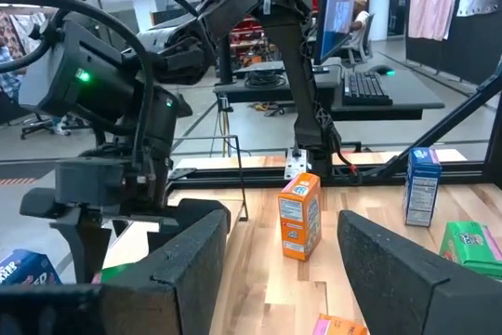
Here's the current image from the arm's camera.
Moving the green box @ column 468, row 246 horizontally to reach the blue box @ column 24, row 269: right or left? left
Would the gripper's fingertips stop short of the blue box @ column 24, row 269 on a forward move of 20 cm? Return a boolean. false
